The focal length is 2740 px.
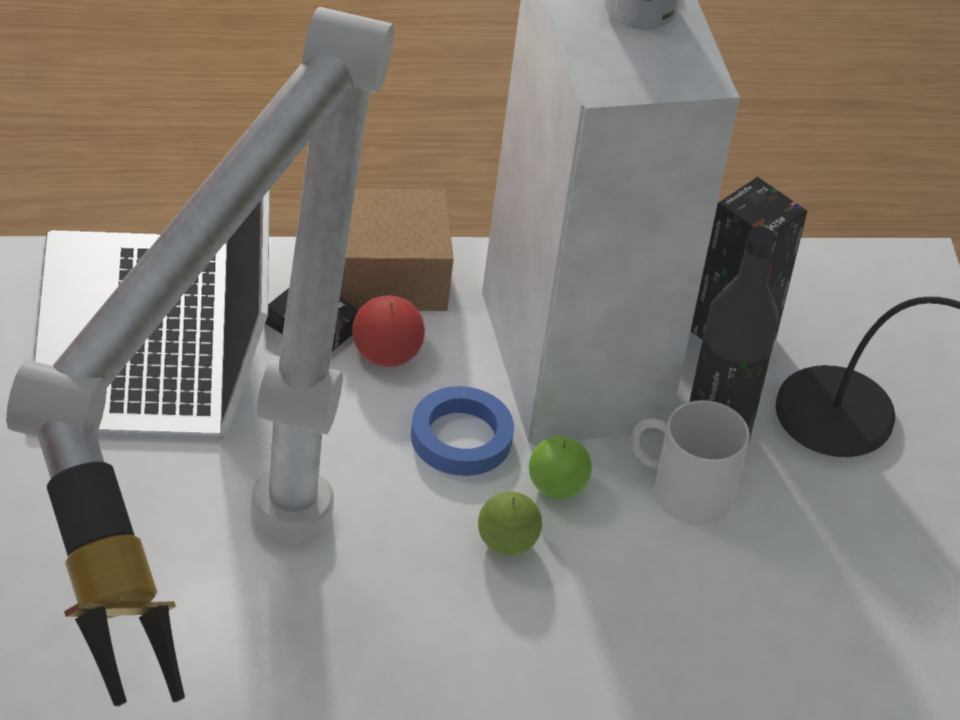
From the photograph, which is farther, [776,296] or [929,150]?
[929,150]

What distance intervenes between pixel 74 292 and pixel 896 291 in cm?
97.2

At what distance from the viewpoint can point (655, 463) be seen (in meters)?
3.00

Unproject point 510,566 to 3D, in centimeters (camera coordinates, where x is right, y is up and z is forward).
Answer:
(3.2, -22.0, 291.8)

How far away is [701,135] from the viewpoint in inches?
108.57

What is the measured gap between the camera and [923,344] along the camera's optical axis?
3.22 meters

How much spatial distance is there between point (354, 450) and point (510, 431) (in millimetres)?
173

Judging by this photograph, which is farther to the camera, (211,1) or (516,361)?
(211,1)

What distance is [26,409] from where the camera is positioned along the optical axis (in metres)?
2.46

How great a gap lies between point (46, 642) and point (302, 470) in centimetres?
31.5

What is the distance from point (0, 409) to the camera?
3.01m

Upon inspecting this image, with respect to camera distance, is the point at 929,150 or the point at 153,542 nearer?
the point at 153,542

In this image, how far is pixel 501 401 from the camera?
10.018 feet

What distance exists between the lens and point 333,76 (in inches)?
101.27

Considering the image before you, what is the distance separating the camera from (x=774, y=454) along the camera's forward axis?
10.071 ft

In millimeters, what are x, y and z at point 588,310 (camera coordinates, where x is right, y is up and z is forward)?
(115, 53, 2907)

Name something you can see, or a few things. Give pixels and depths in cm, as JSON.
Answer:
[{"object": "mug", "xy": [697, 460], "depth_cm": 291.5}, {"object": "bottle", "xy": [740, 334], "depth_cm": 292.6}]

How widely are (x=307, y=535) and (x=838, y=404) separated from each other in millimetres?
636
